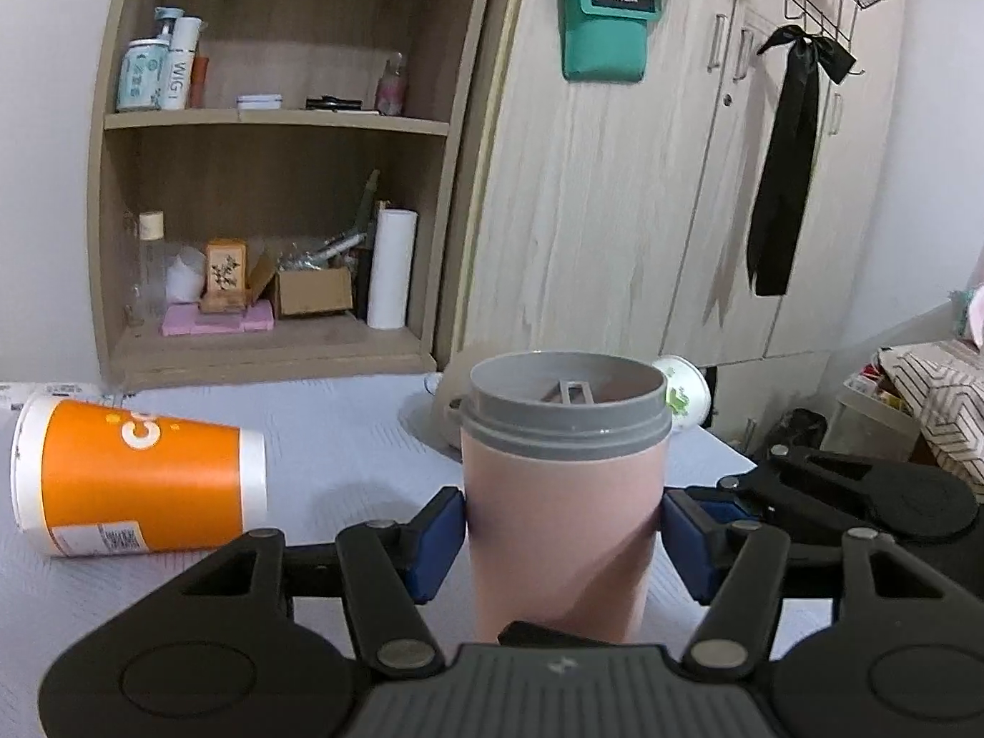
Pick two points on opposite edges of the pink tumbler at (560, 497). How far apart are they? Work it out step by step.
Real span ~ 5.0 cm
Opposite edges: (466, 497), (660, 498)
Apparent span = sqrt((660 - 466)**2 + (498 - 497)**2) = 194 px
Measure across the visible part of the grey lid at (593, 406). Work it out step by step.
Real span ~ 5.1 cm
Opposite edges: (461, 406), (666, 406)
Apparent span = 666 - 461 = 205 px
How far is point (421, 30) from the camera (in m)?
0.727
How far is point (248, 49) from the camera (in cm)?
64.7
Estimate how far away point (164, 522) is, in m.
0.191
